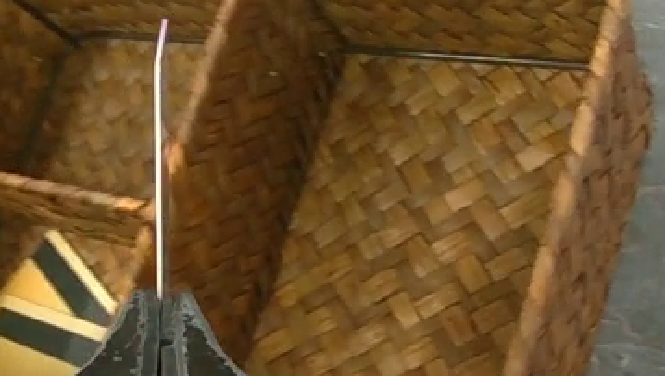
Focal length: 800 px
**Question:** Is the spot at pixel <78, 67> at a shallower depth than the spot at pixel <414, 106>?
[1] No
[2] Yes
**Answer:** [1] No

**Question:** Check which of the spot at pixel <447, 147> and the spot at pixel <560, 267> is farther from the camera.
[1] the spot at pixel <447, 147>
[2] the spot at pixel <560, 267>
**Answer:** [1] the spot at pixel <447, 147>

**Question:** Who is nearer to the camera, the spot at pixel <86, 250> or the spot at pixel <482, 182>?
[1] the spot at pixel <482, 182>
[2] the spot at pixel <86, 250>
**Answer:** [1] the spot at pixel <482, 182>

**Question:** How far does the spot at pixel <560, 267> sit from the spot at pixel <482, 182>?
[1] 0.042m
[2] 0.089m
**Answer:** [2] 0.089m

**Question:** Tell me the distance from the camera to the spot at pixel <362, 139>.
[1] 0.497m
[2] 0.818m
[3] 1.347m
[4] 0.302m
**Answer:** [4] 0.302m

